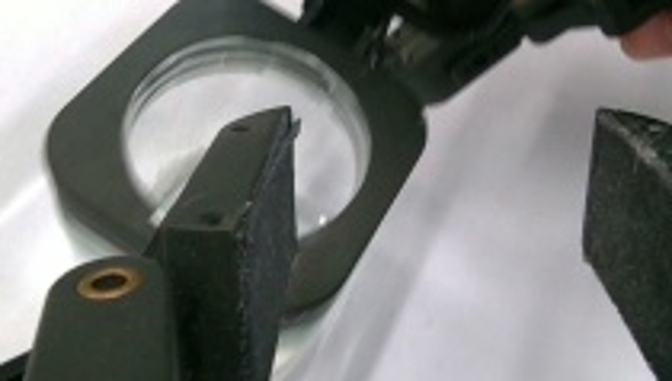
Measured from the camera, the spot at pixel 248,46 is 7.1 in away.
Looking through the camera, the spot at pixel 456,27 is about 7.0 in away.
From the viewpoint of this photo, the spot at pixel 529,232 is 10.4 in away.
